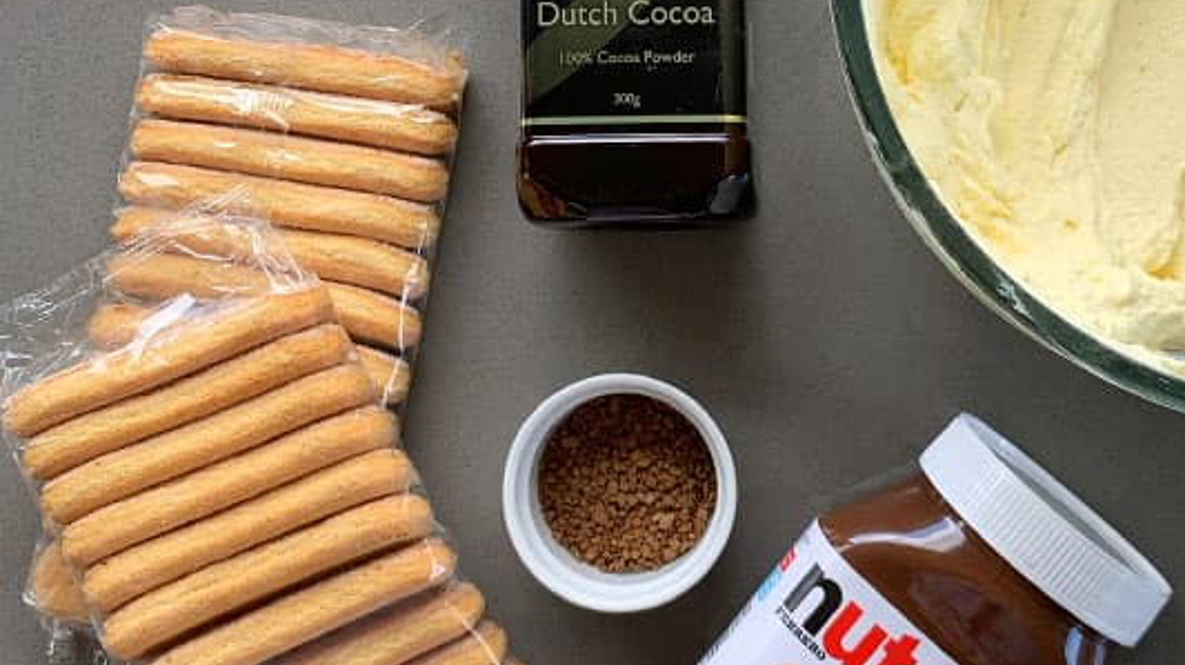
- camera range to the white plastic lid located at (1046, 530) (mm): 646
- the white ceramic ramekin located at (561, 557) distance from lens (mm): 713
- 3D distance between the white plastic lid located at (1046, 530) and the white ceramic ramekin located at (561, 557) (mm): 156
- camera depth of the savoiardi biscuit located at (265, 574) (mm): 691
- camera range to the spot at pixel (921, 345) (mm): 729
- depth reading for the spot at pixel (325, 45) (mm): 731
